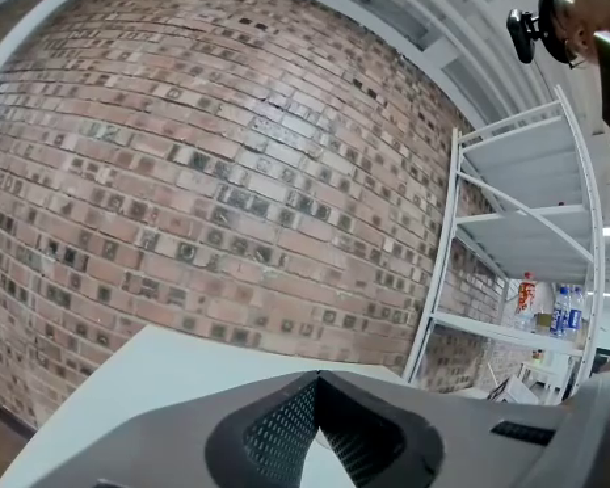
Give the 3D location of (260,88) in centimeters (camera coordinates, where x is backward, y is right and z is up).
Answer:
(-58.0, -15.5, 52.2)

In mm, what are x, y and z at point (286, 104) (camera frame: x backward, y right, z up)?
(-605, -67, 471)

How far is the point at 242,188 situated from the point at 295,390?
0.548 m

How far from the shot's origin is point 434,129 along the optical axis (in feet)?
2.818

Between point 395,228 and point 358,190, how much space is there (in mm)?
207

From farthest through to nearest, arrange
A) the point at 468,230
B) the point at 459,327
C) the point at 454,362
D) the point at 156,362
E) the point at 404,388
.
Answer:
the point at 454,362 > the point at 468,230 > the point at 459,327 > the point at 156,362 > the point at 404,388

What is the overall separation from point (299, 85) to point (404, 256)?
750 mm

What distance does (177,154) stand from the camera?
49.2 cm

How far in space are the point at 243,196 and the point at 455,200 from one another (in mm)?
891

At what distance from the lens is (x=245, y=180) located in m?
0.550

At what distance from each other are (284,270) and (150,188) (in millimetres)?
439

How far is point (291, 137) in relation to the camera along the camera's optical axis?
60.4cm

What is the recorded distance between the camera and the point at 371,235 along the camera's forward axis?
2.206 feet

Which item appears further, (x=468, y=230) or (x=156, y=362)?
(x=468, y=230)

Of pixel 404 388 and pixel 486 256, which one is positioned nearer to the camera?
pixel 404 388

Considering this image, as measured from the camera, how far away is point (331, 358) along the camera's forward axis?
1.943 feet

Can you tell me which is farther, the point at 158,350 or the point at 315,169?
the point at 315,169

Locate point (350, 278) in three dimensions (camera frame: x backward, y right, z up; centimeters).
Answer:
(-63.4, 15.2, -11.4)

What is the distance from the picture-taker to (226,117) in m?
0.541

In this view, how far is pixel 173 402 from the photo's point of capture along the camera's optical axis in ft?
0.714

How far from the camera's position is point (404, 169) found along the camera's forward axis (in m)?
0.752

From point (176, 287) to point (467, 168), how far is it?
137.8 cm

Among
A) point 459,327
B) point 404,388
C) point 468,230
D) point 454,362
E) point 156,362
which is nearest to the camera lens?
point 404,388
